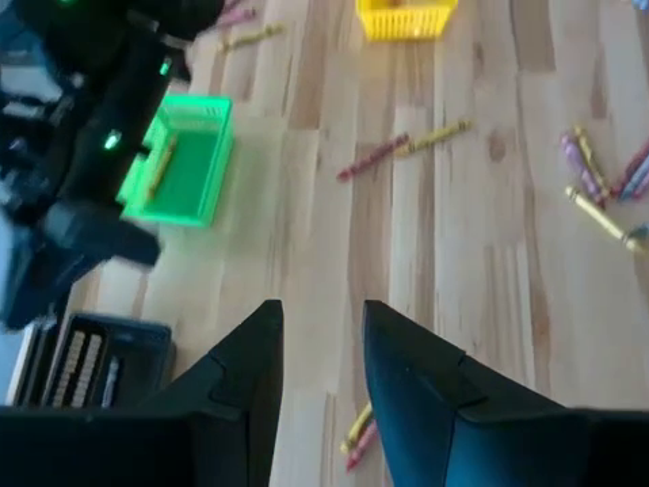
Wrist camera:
Suppose the yellow crayon seen at <577, 197> is moved to where the red crayon seen at <400, 141> now sits. Which way does it go in the image, right or left?
1. left
2. right
-> 1.
If this photo were flipped horizontally, left to right, would the red crayon seen at <400, 141> be on the right or left side of the yellow crayon seen at <577, 197>?
1. right
2. left
-> 1.
